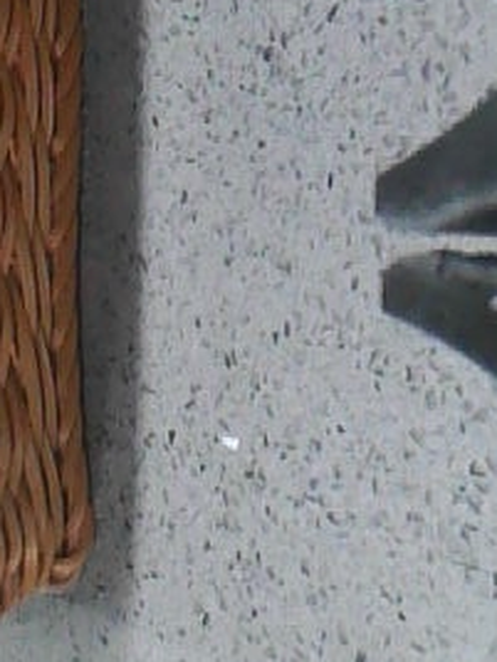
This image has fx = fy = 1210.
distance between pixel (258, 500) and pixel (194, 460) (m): 0.019
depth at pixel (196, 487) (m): 0.227
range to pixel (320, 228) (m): 0.200
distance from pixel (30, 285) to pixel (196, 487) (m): 0.052
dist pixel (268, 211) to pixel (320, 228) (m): 0.013
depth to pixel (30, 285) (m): 0.239
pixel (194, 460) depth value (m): 0.228
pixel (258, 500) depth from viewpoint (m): 0.213
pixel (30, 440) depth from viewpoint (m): 0.238
